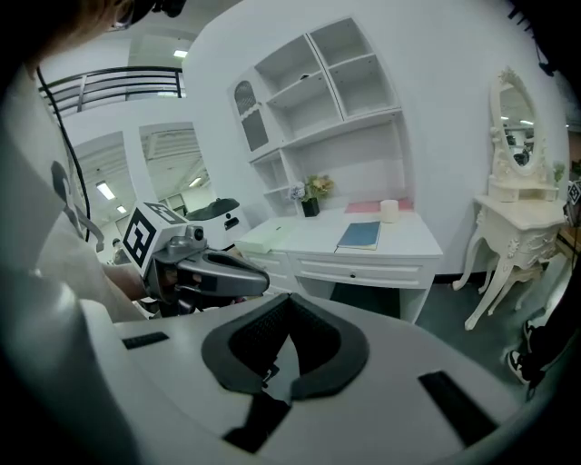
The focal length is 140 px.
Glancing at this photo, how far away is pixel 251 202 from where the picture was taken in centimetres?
148.1

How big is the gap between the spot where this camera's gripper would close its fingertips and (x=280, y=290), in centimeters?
81.0

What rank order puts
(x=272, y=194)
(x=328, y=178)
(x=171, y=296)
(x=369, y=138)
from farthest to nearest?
(x=272, y=194), (x=328, y=178), (x=369, y=138), (x=171, y=296)

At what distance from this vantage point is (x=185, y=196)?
3.998 metres

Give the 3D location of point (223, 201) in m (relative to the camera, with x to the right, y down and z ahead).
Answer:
(-0.632, -0.271, 1.206)

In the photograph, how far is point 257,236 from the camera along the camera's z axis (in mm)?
737

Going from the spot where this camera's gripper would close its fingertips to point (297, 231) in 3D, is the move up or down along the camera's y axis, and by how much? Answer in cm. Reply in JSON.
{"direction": "up", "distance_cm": 4.6}

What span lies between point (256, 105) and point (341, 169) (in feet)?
2.362

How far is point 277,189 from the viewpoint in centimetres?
94.9

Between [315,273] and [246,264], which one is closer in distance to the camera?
[246,264]

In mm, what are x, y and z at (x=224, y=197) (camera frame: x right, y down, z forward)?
(-886, -434, 1711)

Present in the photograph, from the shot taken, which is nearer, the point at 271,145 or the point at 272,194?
the point at 271,145

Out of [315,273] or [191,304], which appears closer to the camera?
[191,304]

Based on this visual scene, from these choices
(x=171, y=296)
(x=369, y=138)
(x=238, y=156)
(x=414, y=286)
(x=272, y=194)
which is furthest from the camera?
(x=238, y=156)

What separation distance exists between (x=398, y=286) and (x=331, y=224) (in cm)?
43.7

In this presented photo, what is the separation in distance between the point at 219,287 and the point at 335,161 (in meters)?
1.002

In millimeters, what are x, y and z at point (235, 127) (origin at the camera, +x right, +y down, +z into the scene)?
(-563, -1043, 1156)

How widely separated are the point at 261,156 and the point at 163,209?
0.856 meters

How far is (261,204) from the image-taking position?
1414mm

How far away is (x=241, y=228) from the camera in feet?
4.303

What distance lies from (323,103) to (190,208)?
5016 mm

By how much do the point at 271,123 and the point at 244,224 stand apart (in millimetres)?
939

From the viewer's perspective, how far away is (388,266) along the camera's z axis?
415 millimetres

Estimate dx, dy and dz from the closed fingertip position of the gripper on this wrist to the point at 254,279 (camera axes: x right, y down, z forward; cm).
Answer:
(-3.4, 0.3, 4.1)

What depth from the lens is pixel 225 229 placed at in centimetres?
116.1

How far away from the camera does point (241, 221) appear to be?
51.79 inches

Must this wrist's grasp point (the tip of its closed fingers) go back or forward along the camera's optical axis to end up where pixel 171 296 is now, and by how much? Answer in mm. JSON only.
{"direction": "forward", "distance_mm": 21}
